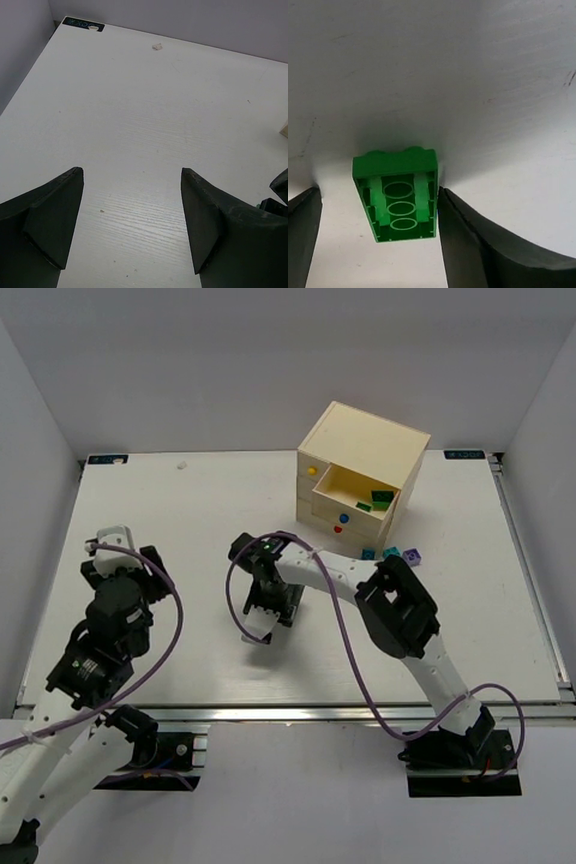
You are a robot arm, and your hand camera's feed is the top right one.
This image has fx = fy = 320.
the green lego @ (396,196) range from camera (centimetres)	13
